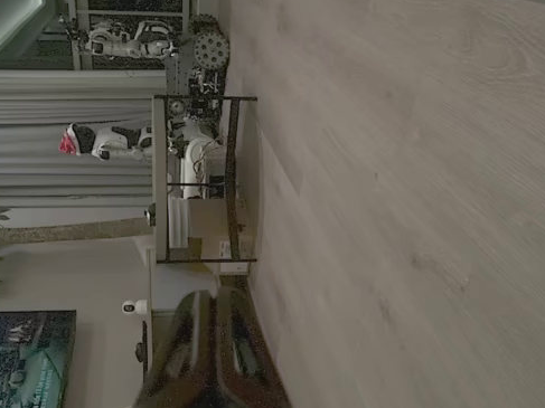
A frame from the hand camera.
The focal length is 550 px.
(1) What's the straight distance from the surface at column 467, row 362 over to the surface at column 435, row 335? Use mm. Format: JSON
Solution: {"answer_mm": 106}
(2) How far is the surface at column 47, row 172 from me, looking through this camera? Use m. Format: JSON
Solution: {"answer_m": 3.772}
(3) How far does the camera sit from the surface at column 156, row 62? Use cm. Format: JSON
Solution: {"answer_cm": 382.5}
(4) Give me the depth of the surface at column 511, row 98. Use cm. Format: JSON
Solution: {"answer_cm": 80.3}
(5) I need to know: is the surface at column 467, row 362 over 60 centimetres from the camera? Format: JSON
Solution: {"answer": true}
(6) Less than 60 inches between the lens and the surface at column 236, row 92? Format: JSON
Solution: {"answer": false}
